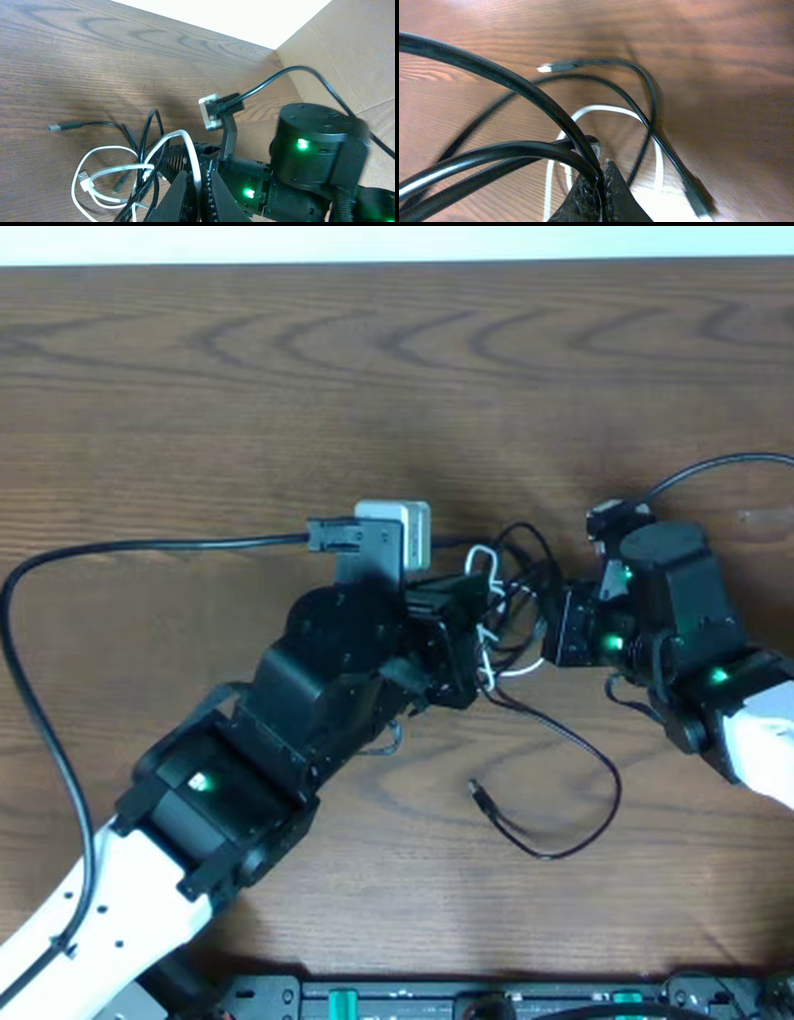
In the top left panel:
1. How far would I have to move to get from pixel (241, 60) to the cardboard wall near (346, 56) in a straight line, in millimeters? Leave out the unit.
384
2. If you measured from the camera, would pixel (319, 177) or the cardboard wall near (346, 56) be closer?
pixel (319, 177)
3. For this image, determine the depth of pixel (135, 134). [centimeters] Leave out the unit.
36.1
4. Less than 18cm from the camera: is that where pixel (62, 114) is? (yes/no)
No.
